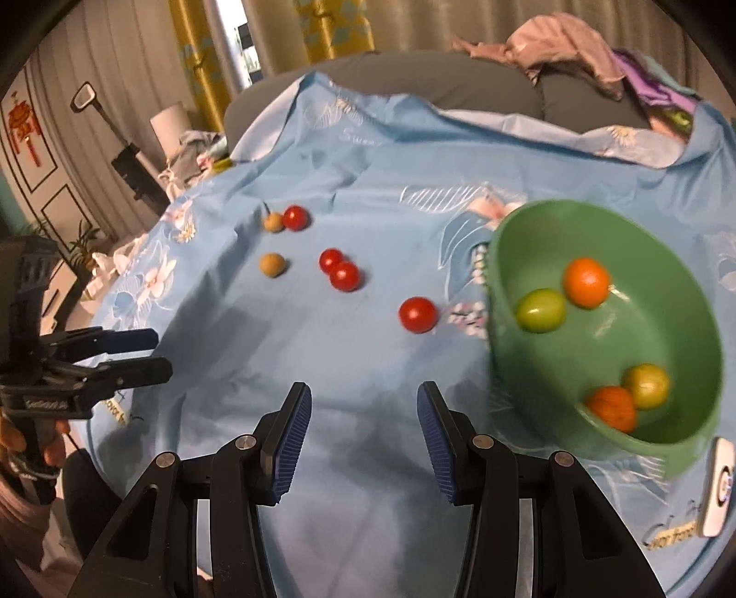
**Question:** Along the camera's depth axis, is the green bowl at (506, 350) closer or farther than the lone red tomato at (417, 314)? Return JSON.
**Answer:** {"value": "closer"}

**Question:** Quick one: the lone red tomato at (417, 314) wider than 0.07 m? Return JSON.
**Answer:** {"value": false}

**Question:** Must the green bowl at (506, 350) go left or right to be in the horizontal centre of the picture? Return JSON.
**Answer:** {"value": "left"}

